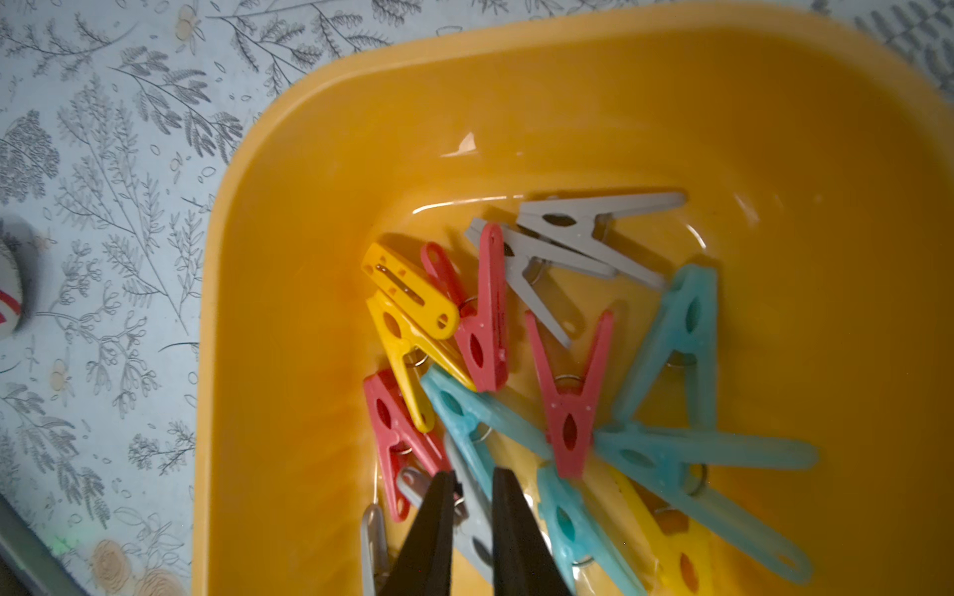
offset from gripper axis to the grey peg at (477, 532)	0.1 inches right and 1.7 inches down
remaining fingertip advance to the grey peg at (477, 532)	0.6 inches
